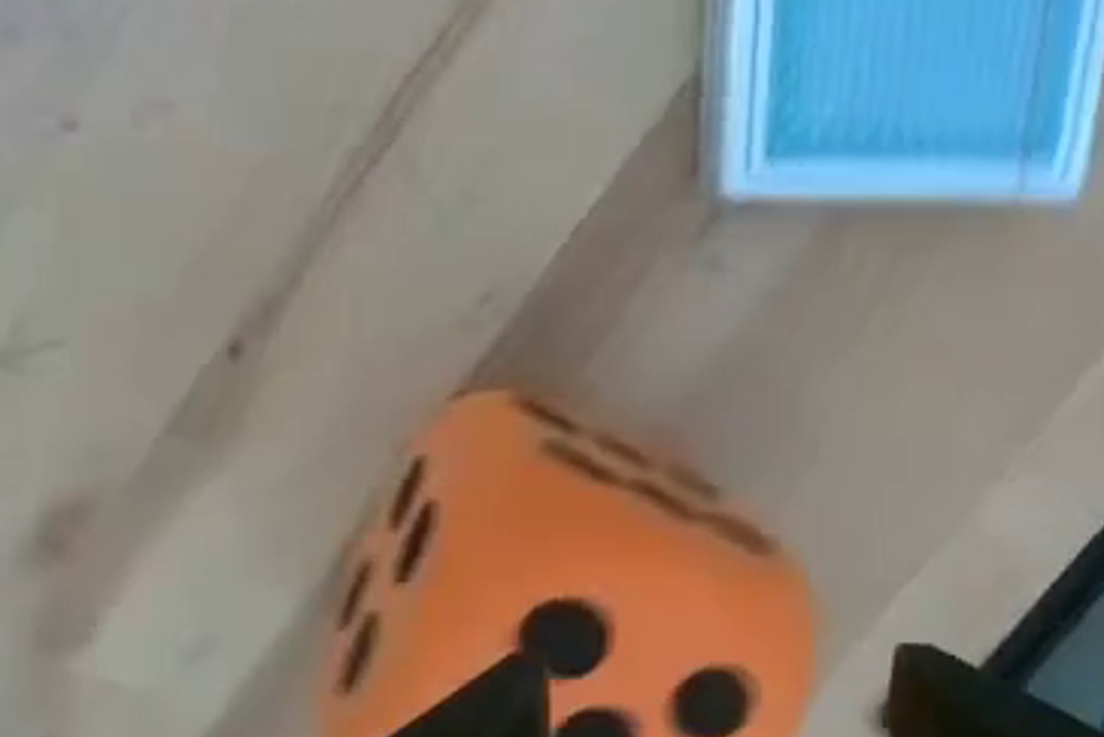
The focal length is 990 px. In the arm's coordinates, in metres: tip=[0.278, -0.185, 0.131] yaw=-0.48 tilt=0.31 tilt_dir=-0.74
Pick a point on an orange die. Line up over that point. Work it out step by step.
Orange die: pixel (565, 553)
Spot straight below the gripper: (560, 453)
Offset right in the picture ≈ -0.003 m
Offset up in the picture ≈ -0.012 m
Picture right, in the arm's axes = (cos(yaw), sin(yaw)) = (cos(-0.48), sin(-0.48)) = (0.887, -0.462)
Picture up, in the arm's axes = (-sin(yaw), cos(yaw)) = (0.462, 0.887)
Move = offset right × picture right + offset up × picture up = -0.003 × (0.887, -0.462) + (-0.012) × (0.462, 0.887) = (-0.008, -0.009) m
New position = tip + move = (0.278, -0.185) + (-0.008, -0.009) = (0.270, -0.194) m
Distance to move = √((-0.008)² + (-0.009)²) = 0.012 m
Lined up to begin with (within 0.02 m)? 0.012 < 0.02, so yes
